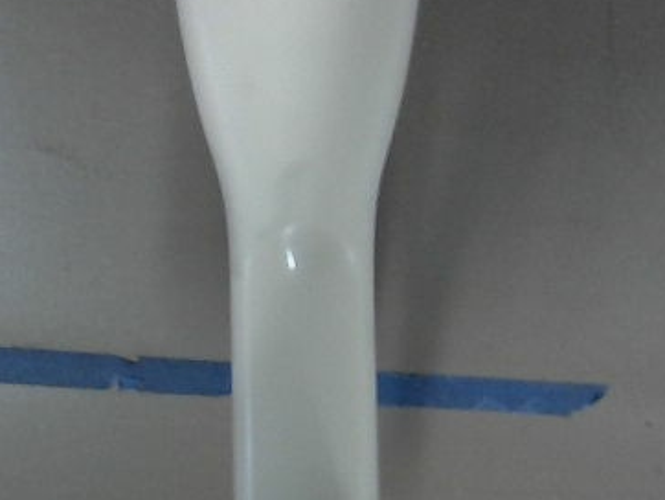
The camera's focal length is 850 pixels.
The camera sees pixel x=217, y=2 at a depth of 13.1 cm.
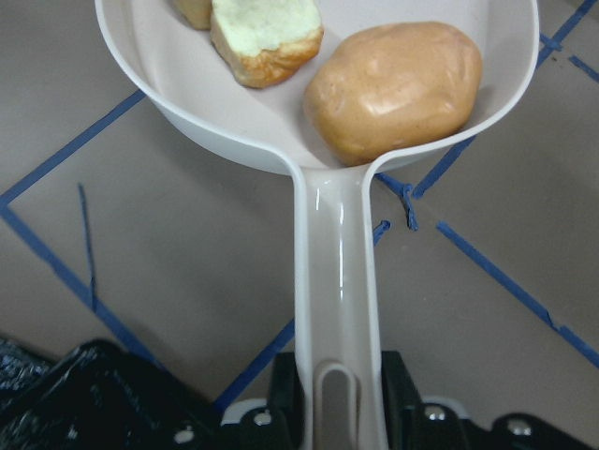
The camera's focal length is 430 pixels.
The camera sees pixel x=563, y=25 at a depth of 45.3 cm.
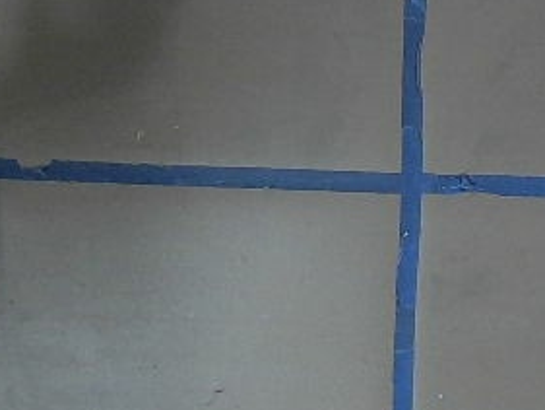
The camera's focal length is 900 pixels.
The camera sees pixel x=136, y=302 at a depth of 46.4 cm.
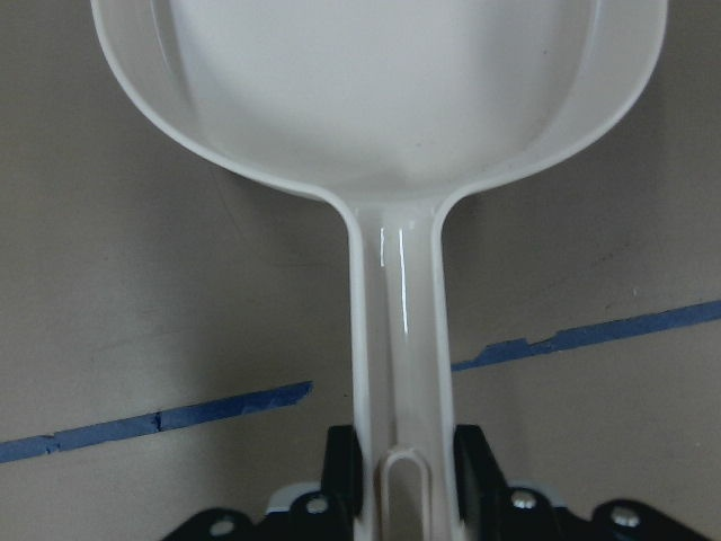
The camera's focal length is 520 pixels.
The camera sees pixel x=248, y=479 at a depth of 26.5 cm.
